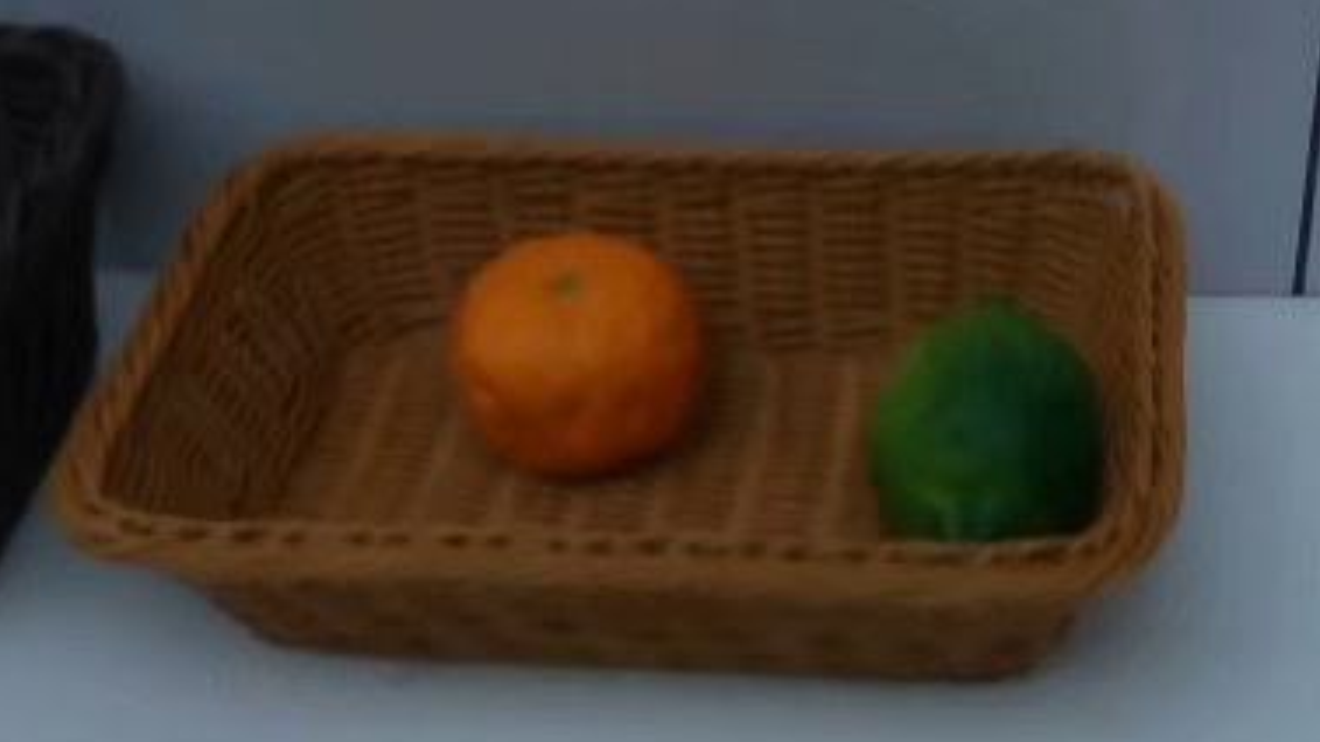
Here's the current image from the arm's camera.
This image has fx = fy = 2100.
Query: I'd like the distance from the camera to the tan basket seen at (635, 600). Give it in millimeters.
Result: That's 540 millimeters.
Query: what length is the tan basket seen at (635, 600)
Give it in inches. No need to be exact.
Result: 12 inches.
